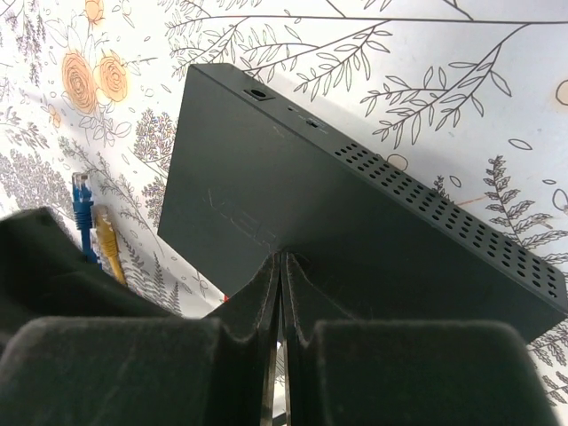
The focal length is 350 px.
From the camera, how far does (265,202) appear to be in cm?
14.7

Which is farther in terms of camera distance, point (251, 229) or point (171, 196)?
point (171, 196)

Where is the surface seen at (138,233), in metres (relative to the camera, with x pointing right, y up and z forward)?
(-0.108, -0.013, 0.259)

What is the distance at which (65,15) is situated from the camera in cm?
21.6

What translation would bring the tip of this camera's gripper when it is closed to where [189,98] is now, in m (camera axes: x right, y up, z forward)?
(-0.039, 0.070, 0.000)

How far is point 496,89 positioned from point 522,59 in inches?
0.40

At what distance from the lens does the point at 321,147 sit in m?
0.125

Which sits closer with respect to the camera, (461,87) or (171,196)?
(461,87)

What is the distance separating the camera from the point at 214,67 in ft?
0.488

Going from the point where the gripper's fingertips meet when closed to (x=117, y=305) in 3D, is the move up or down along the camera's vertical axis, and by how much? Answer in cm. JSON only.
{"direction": "down", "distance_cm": 3.2}

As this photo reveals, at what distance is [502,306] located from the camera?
10.8cm

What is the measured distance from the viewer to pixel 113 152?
239mm

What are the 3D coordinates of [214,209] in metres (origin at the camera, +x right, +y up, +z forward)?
(-0.034, 0.003, 0.168)

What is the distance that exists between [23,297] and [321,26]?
7.67 inches

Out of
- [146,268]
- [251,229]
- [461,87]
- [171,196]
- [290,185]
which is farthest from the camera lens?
[146,268]

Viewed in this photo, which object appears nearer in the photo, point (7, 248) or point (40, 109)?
point (7, 248)

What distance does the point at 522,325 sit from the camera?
10.7 centimetres

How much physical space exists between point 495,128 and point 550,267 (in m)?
0.051

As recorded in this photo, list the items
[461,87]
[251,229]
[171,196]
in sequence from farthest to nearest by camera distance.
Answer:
[171,196], [251,229], [461,87]

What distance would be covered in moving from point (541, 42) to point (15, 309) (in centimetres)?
22.8

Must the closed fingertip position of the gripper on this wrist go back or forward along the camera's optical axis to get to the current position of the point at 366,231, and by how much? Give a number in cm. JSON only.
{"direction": "back", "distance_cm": 2.4}

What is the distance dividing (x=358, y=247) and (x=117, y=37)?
7.09 inches

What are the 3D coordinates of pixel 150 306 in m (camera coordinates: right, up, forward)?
(-0.079, -0.053, 0.206)

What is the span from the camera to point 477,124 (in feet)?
0.383

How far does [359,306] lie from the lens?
139 mm

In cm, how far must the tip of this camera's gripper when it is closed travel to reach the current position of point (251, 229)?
2.1
